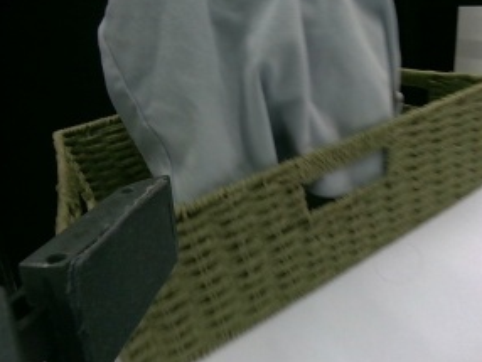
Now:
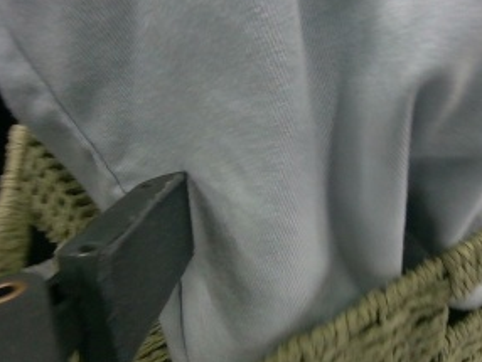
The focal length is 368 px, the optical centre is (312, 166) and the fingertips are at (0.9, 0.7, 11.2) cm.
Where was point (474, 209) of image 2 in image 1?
[306, 126]
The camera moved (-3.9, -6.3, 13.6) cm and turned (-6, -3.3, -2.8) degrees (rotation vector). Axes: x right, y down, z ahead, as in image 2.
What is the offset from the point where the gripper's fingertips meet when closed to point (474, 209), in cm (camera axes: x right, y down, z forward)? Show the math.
In image 1: (306, 126)
Lens distortion: small
Corrected for the turn = (306, 126) rotated by (6, 3.3, 2.8) degrees = (330, 87)
Parallax in x = 330 - 474 = -144 px
Pixels from centre = 330 - 312 = 18 px
Depth = (focal length · move right - pixels from centre · move ahead) / parallax = (368 · (-3.9) - 18 · 13.6) / (-144) = (-1435.2 - 244.8) / (-144) = -1680 / (-144) = 11.7 cm
Right of the camera = (x - centre x) · depth / focal length = (474 - 312) · 11.7 / 368 = 5.2 cm
Down from the camera = (y - centre y) · depth / focal length = (209 - 166) · 11.7 / 368 = 1.4 cm
From the fingertips = (right, down, depth) - fingertips = (5.2, 1.4, 11.7) - (0.9, 0.7, 11.2) = (4.3, 0.7, 0.5) cm
Between the fingers? maybe
